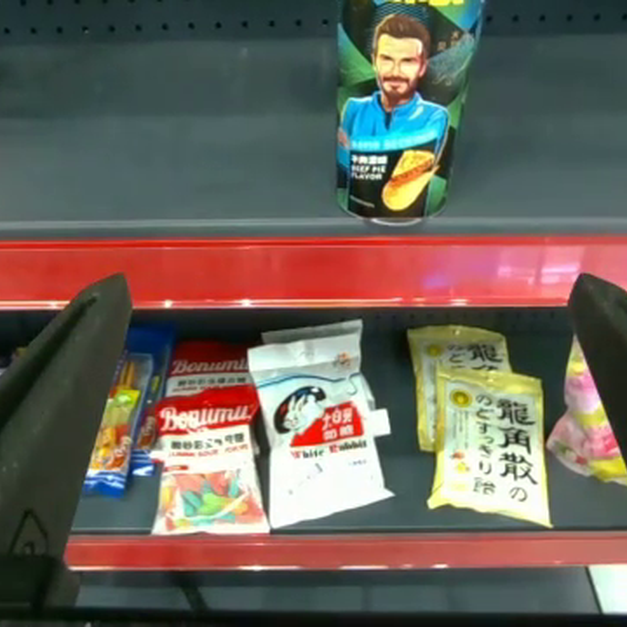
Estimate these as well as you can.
Prompt: Looking at the white pack at x=326, y=469, how wide is it?
Response: 0.122 metres

Prompt: Let me know the length of the white pack at x=326, y=469.
Response: 0.210 metres

